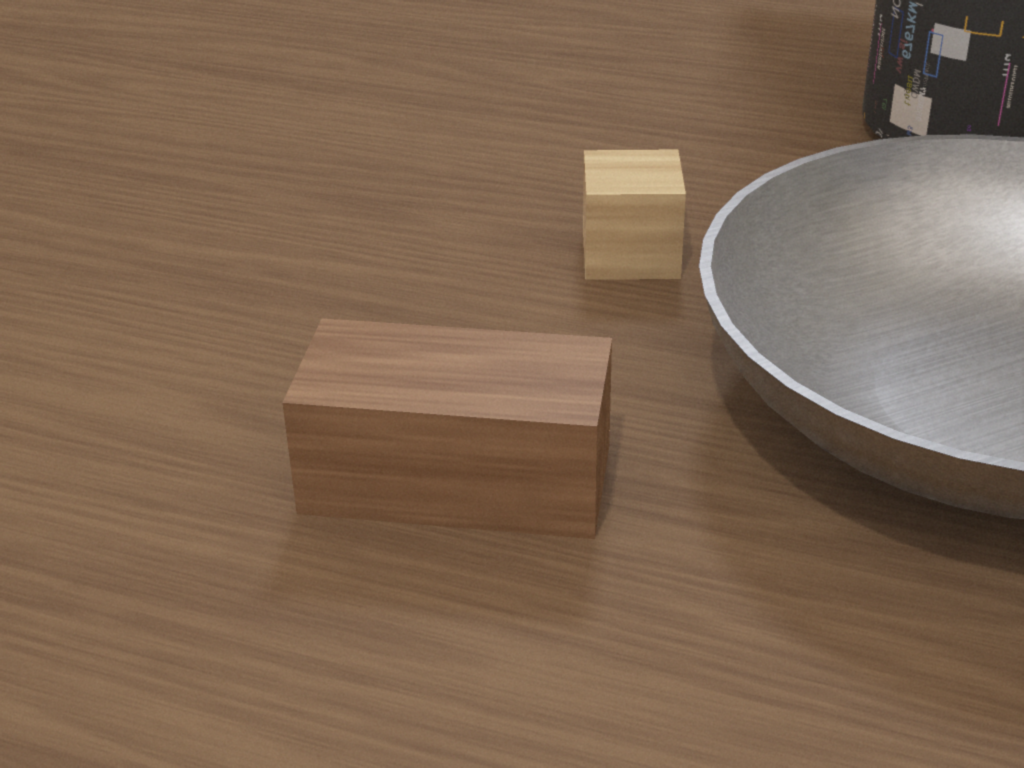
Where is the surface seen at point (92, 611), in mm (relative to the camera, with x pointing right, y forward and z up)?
(-100, 358, -54)

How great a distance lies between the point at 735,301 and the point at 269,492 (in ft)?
0.45

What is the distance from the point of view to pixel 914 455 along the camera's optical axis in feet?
1.11

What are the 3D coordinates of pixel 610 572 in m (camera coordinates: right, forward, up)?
(0.024, 0.367, -0.046)

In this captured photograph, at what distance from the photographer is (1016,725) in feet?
1.06

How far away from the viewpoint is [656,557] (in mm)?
371

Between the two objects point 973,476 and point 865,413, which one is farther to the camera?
point 865,413

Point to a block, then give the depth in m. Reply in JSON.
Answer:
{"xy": [633, 214], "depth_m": 0.466}

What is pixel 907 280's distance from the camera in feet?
1.50

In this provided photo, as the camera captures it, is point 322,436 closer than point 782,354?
Yes

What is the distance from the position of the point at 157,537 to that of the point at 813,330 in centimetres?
19.4

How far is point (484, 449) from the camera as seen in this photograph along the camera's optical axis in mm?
366

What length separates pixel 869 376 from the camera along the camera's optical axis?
0.43 m

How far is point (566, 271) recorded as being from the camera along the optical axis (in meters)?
0.48

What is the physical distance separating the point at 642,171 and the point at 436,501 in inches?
5.89

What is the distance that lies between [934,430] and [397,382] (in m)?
0.15

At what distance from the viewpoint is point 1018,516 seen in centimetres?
35.1

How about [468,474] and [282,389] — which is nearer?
[468,474]
